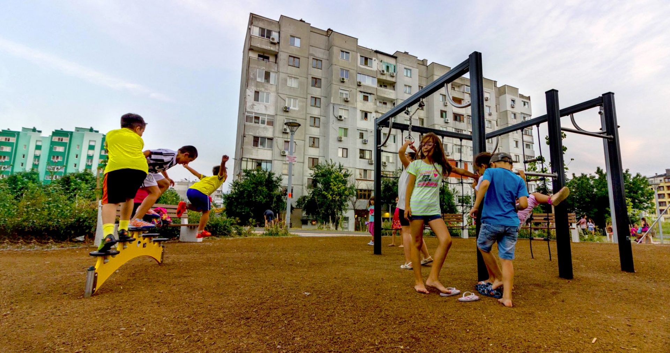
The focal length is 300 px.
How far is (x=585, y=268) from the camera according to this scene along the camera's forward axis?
187 inches

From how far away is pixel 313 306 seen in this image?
8.52 feet

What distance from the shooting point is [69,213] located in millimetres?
7520

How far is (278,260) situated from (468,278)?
3002 mm

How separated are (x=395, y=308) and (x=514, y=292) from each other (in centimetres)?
152

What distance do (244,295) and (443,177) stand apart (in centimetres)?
257

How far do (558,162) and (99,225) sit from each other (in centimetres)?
863

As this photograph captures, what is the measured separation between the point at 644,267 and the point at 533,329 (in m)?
4.54

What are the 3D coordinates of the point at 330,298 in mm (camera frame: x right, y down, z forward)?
(-37, 1133, 2834)

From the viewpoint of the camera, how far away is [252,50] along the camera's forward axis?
31.8m

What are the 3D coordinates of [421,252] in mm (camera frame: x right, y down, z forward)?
(1711, 1495, 6012)

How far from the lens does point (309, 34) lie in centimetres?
3456

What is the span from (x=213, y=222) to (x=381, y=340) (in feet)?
29.7

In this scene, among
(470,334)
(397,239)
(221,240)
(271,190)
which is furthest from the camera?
(271,190)

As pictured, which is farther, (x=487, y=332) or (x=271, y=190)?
(x=271, y=190)

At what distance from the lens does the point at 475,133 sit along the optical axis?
3822 millimetres

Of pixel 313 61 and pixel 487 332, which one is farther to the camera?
pixel 313 61

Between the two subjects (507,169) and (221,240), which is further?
(221,240)

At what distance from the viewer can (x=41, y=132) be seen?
78.4 meters

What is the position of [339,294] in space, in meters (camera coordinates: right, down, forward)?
(0.04, 1.15, 2.95)

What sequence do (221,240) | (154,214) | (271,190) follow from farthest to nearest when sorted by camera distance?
(271,190)
(221,240)
(154,214)

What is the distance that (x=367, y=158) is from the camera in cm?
3481

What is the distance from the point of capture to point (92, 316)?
232 centimetres
